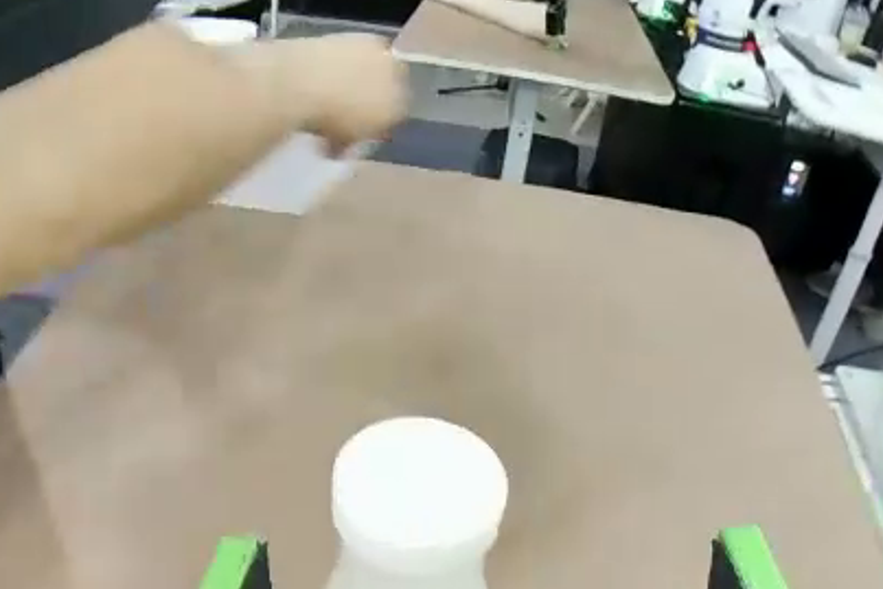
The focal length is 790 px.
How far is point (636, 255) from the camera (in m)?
0.720
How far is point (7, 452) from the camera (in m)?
0.419
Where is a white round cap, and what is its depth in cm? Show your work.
Pixel: (417, 480)
Endpoints: (334, 494), (507, 494)
Size in the image = 507 - 334 = 173 px
Actual size ~ 5.0 cm
Depth = focal length * actual size / size in the image = 790 * 5.0 / 173 = 22.8 cm
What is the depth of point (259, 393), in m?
0.501
